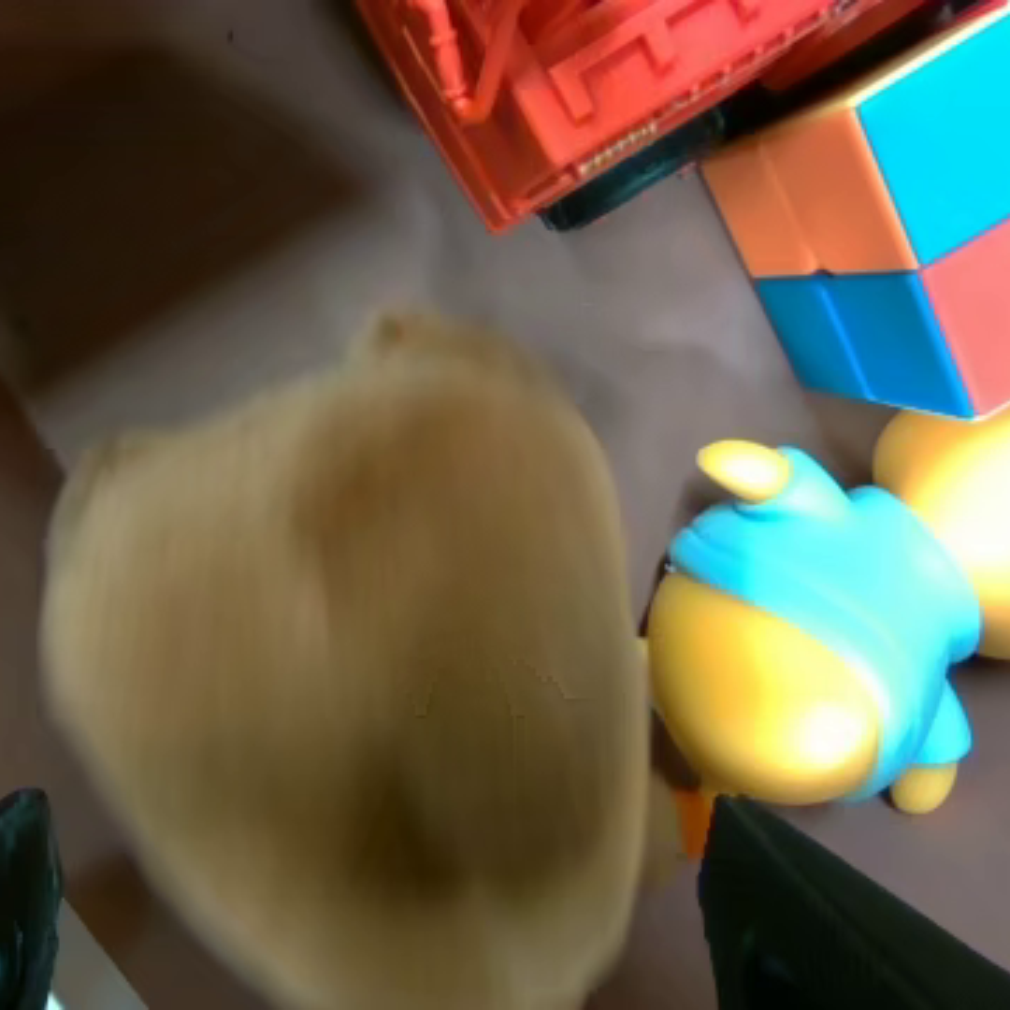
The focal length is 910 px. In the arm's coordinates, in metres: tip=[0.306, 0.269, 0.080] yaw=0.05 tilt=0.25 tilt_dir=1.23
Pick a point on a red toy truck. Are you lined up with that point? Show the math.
Red toy truck: pixel (554, 85)
Spot straight below the gripper: (346, 587)
Error right in the picture ≈ 0.020 m
Error up in the picture ≈ 0.079 m
Picture right, in the arm's axes = (cos(yaw), sin(yaw)) = (cos(0.05), sin(0.05)) = (0.999, 0.050)
Picture up, in the arm's axes = (-sin(yaw), cos(yaw)) = (-0.050, 0.999)
Move = error right × picture right + error up × picture up = 0.020 × (0.999, 0.050) + 0.079 × (-0.050, 0.999) = (0.016, 0.080) m
Goal = tip + move = (0.306, 0.269) + (0.016, 0.080) = (0.322, 0.349) m
Length of the move = √(0.016² + 0.080²) = 0.082 m
Lined up (within 0.02 m)? 0.082 ≥ 0.02, so no
